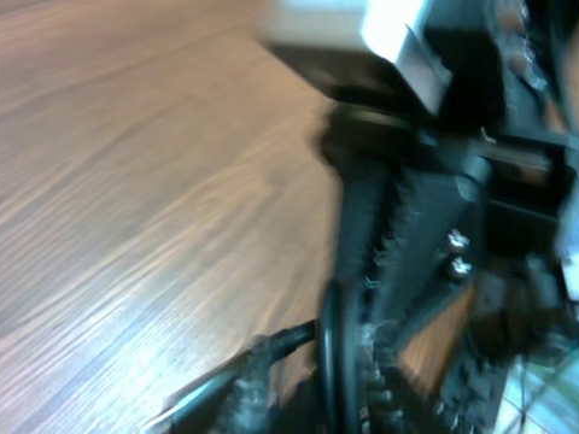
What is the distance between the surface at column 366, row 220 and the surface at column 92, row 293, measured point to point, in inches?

13.6

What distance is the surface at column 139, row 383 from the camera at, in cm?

36.2

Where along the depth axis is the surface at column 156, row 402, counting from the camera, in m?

0.357

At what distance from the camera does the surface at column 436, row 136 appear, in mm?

136

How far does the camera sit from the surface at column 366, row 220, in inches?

5.3

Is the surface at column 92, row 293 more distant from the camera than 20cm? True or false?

true

